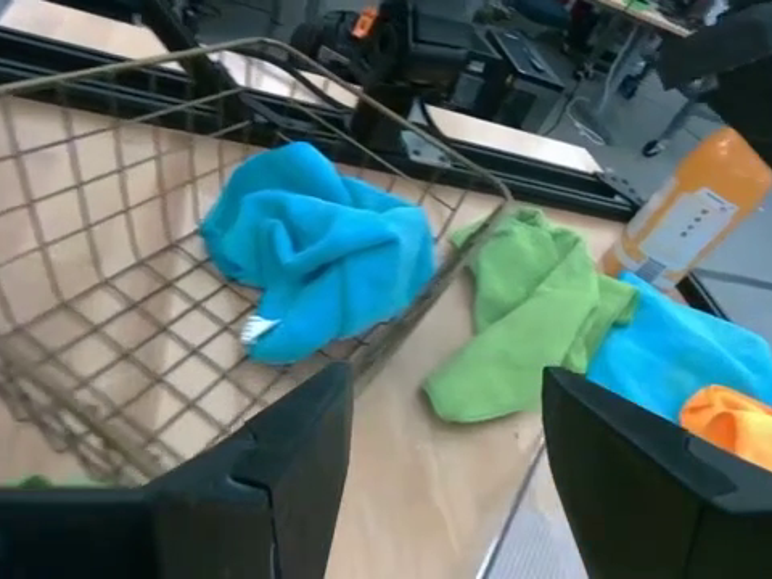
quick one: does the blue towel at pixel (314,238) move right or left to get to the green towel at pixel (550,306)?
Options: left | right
right

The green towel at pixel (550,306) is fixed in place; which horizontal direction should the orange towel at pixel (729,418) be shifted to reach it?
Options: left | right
left

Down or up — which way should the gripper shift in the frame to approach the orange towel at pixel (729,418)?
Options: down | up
down

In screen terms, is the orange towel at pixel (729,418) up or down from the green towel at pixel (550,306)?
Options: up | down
down

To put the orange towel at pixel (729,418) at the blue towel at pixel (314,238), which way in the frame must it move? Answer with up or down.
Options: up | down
up

